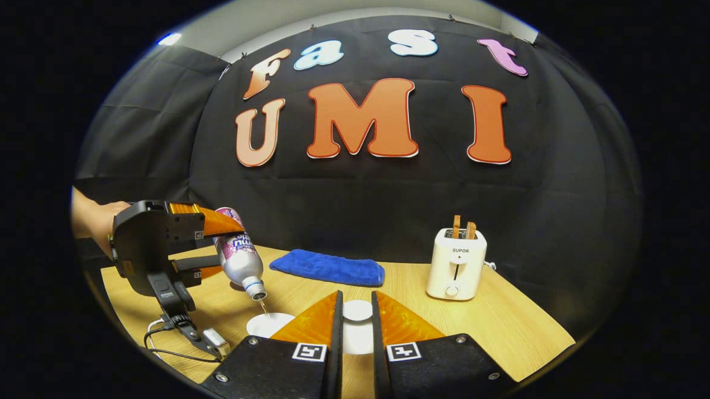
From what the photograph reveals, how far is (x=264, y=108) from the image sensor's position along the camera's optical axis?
71.8cm

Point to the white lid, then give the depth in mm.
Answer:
(357, 312), 111 mm

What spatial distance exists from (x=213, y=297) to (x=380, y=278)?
44.6 centimetres

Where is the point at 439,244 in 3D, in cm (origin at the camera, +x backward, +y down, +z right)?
(-36.5, 10.4, 17.6)

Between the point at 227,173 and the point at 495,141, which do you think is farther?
the point at 227,173

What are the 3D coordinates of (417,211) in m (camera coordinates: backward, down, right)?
(-0.561, 0.040, 0.187)

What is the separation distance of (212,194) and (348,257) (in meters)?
0.803

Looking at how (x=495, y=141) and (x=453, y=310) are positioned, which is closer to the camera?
(x=453, y=310)

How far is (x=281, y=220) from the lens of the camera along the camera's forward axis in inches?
27.78

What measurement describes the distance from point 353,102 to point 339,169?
273mm

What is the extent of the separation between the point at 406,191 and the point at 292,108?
0.571 metres

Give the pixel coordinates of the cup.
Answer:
[268, 324]

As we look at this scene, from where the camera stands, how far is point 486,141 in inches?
17.05

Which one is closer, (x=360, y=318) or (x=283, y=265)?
(x=360, y=318)

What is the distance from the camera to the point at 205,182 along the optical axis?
0.845m

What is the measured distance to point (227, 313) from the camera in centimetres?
26.4

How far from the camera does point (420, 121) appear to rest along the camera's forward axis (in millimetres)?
509

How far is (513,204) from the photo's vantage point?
43.1cm

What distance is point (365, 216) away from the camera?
0.612 meters

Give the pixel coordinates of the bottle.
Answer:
(239, 255)
